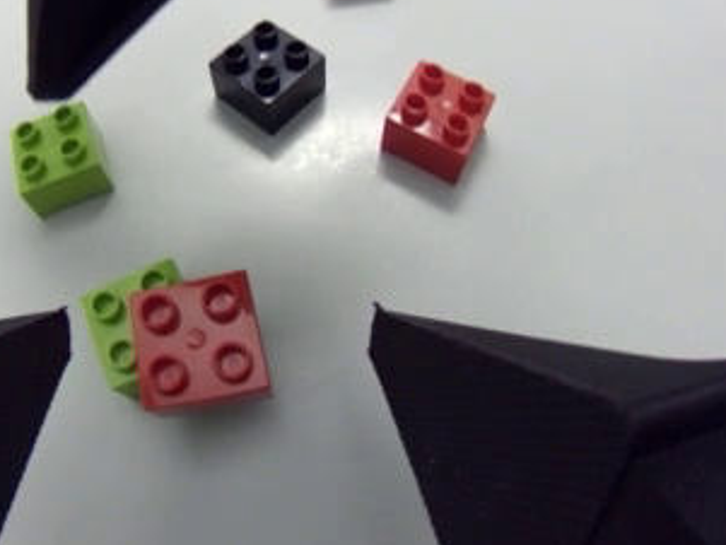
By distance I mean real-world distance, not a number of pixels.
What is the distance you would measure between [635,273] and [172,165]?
17.8 centimetres

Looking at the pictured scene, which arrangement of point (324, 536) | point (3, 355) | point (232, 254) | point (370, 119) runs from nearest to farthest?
point (3, 355) → point (324, 536) → point (232, 254) → point (370, 119)

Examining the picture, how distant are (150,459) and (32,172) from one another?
0.339 feet

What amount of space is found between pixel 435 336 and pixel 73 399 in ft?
0.400

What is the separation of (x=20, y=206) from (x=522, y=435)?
0.619 ft

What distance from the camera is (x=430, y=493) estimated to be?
0.100m

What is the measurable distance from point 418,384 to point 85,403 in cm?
11.1

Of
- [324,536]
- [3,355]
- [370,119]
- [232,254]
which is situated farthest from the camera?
[370,119]

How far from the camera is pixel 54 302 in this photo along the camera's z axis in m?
0.166

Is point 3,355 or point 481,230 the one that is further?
point 481,230

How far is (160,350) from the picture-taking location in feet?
0.416

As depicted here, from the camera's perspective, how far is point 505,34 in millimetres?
225

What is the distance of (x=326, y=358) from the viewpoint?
0.555ft

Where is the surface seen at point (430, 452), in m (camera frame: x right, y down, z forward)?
(0.014, 0.034, 0.101)

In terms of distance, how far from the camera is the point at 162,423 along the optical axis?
0.157m

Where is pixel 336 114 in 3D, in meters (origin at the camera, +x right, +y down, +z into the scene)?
(-0.009, -0.059, 0.202)

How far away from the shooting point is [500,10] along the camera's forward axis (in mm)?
231

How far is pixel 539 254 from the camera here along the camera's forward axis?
0.188m

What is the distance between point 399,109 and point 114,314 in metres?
0.114

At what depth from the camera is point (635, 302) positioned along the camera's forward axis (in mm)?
184

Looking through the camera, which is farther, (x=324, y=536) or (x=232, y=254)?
(x=232, y=254)

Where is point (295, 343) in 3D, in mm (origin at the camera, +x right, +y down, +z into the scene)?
(-20, 22, 170)

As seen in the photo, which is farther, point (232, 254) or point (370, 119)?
point (370, 119)
